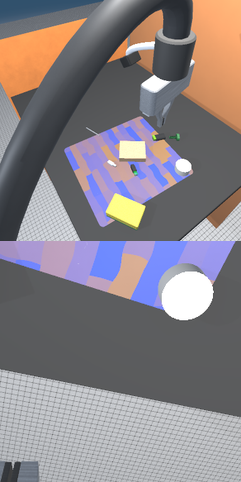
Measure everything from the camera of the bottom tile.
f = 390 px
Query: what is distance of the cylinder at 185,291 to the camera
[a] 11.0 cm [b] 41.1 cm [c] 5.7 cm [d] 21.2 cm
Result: b
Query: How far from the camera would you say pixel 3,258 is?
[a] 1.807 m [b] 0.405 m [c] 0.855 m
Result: b
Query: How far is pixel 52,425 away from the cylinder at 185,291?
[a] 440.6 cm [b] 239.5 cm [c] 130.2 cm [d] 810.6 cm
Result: c
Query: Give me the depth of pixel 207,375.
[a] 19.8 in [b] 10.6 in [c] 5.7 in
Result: a
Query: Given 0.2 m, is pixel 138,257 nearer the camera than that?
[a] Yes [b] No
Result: b
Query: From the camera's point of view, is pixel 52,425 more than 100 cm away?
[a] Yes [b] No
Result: a
